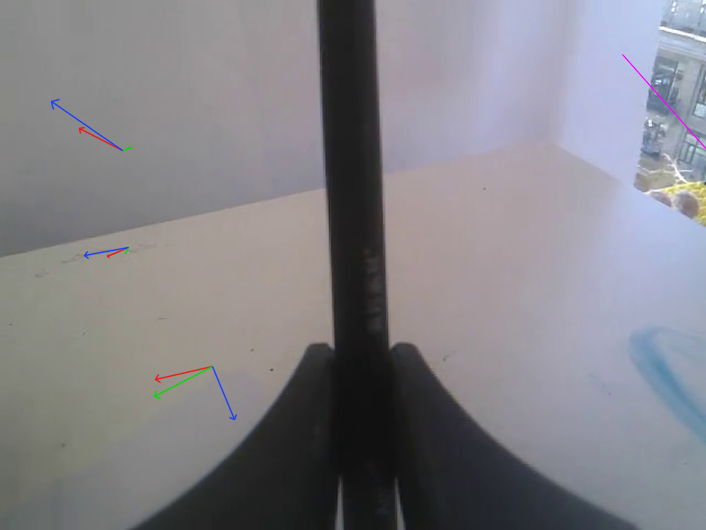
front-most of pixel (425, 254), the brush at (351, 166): The brush at (351, 166).
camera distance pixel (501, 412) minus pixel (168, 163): -23.6 centimeters.
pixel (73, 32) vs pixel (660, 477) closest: Pixel (660, 477).
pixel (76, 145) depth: 50.1 centimeters.
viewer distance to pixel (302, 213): 49.9 centimeters.
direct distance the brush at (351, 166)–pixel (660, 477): 26.6 centimeters.
